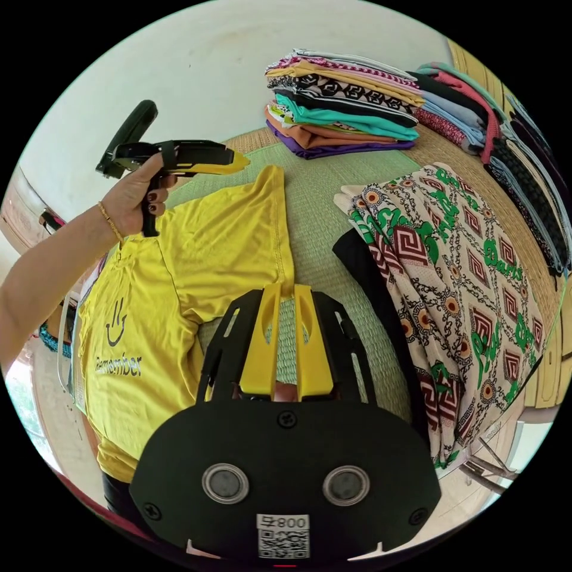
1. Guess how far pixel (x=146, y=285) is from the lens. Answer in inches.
13.0 inches
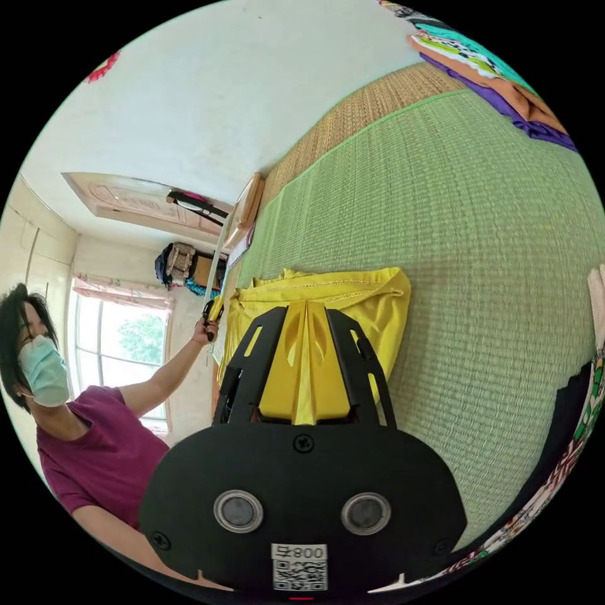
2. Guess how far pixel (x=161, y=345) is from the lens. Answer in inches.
117.8 inches
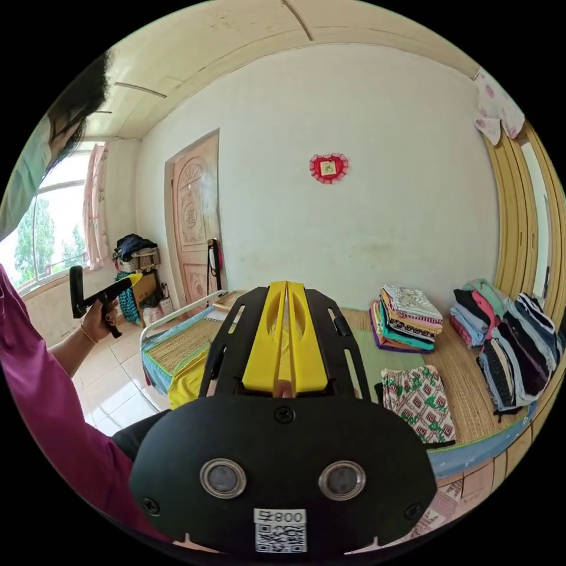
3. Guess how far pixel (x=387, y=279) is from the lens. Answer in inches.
47.2 inches
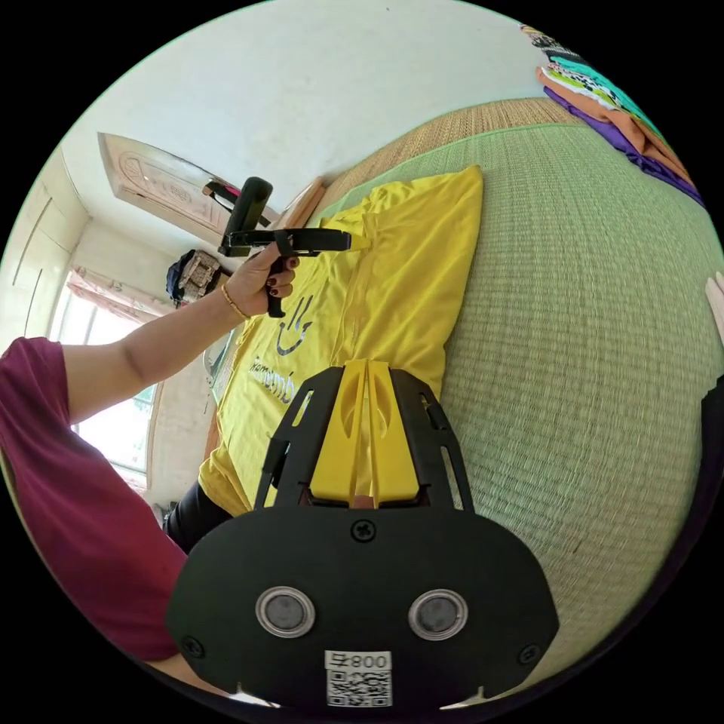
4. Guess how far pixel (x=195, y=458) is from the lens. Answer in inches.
114.2 inches
